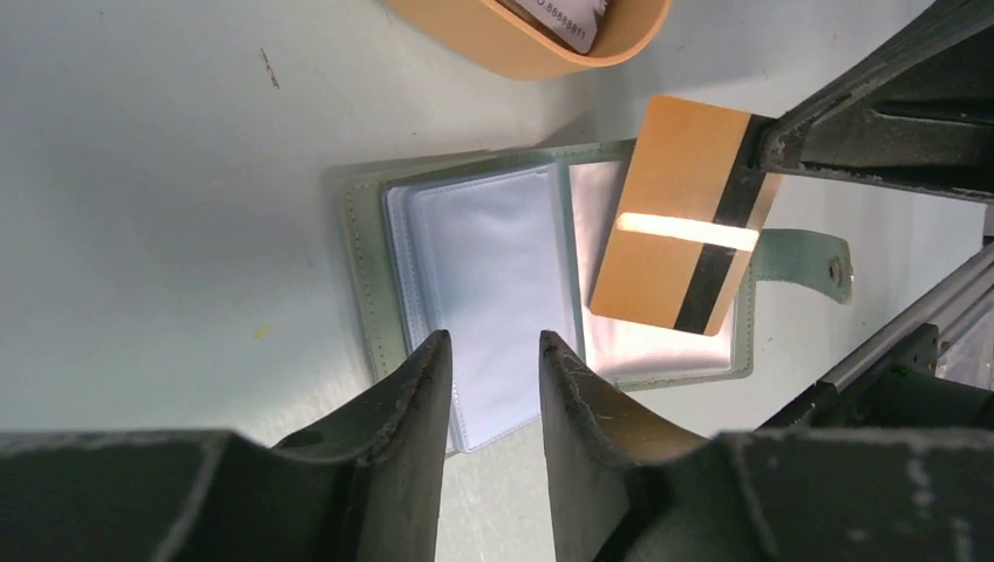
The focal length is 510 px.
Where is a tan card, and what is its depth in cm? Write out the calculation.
Location: (695, 204)
Edges: (660, 326), (723, 108)
Span in pixels = √((723 − 660)² + (326 − 108)²) = 227 px
Real span ≈ 8.2 cm
Distance = focal length × real span / span in pixels = 510 × 8.2 / 227 = 18.4 cm
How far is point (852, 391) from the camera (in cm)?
37.2
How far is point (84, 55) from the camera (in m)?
0.118
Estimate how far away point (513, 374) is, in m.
0.187
